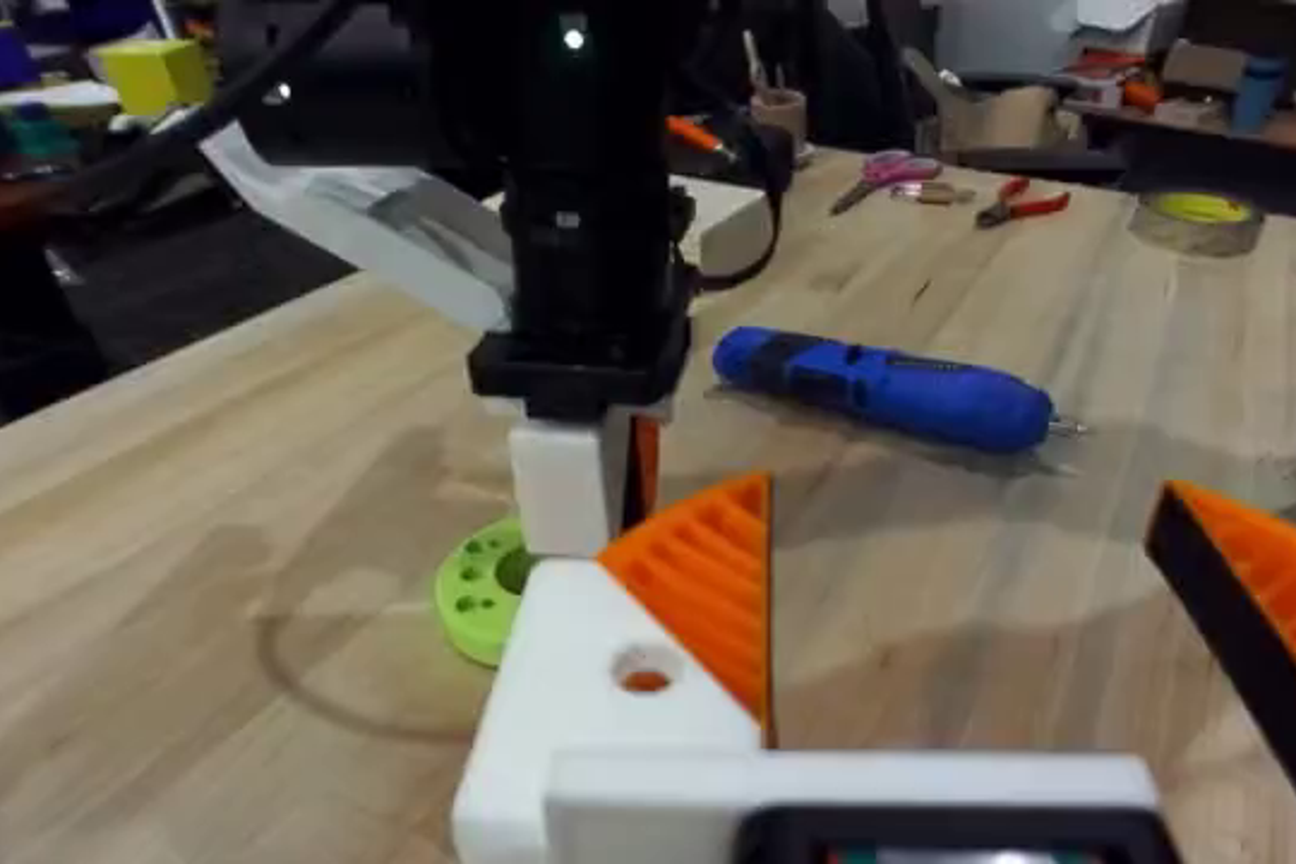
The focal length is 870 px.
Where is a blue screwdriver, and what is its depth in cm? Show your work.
Pixel: (956, 404)
Opposite edges: (713, 352), (1082, 429)
Apparent size = sqrt((1082 - 713)^2 + (429 - 352)^2) = 377 px
Actual size: about 22.8 cm
Depth = focal length * actual size / apparent size = 870 * 22.8 / 377 = 52.6 cm
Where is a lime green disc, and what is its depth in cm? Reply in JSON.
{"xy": [481, 574], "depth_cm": 38.6}
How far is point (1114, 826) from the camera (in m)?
0.11
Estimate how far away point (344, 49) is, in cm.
24.1
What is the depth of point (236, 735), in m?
0.34
